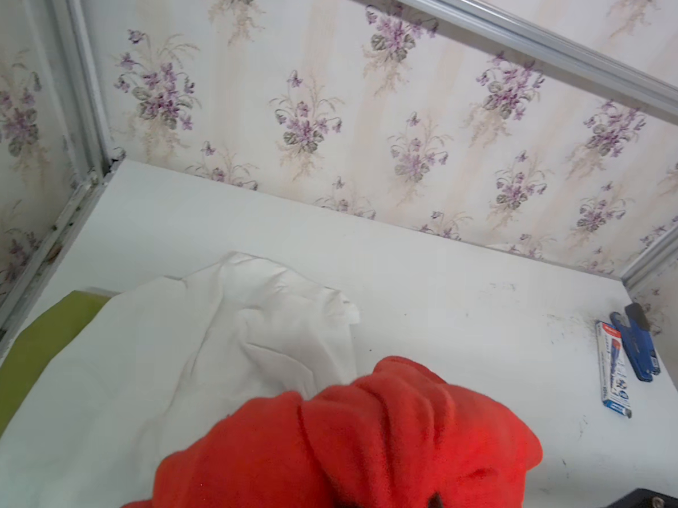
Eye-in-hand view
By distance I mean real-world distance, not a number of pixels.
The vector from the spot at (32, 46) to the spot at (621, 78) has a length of 83.4 centimetres.
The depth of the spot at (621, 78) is 56.4 centimetres.
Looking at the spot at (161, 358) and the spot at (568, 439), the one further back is the spot at (568, 439).
